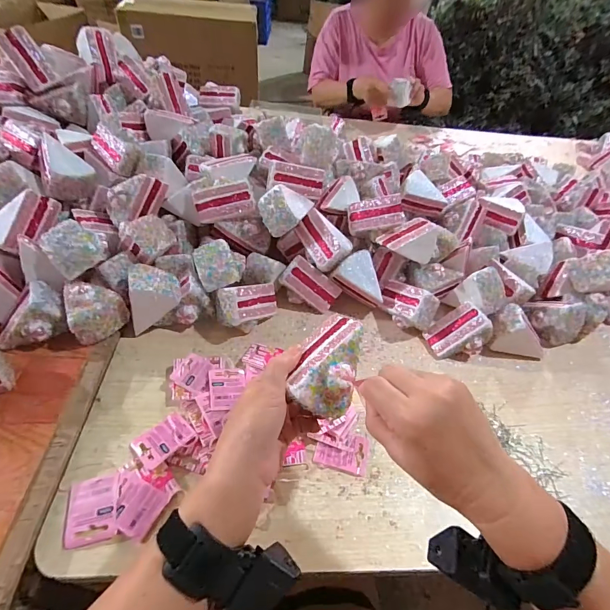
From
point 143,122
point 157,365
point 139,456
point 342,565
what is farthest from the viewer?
point 143,122

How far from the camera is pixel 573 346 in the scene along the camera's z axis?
1.909ft

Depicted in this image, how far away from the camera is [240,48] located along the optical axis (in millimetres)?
1656

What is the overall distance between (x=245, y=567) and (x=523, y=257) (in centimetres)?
63.2

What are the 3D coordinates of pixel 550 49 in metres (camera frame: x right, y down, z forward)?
(1.402, -1.458, 2.082)

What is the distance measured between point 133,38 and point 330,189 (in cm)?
155.0

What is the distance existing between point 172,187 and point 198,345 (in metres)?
0.26

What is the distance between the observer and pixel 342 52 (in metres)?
1.17

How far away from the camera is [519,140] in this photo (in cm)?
115.3

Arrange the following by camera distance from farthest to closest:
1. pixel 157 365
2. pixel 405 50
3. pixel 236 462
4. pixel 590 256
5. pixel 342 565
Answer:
pixel 405 50 > pixel 590 256 > pixel 157 365 > pixel 342 565 > pixel 236 462

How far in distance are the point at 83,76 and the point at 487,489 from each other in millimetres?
877

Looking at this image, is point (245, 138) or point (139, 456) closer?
point (139, 456)

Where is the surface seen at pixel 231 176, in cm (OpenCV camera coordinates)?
(-12.2, -21.2, 61.3)

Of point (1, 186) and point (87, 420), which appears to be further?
point (1, 186)

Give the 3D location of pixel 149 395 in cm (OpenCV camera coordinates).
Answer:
(-19.5, 11.3, 46.5)

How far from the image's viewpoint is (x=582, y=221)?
30.18 inches

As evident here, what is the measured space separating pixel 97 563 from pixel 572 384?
629 millimetres

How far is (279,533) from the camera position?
373mm

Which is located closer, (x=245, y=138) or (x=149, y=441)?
(x=149, y=441)

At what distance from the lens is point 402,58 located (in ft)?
3.82

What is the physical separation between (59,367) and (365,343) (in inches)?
15.91

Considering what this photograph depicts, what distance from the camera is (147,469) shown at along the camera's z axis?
15.70 inches

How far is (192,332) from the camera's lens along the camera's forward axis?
0.54 m
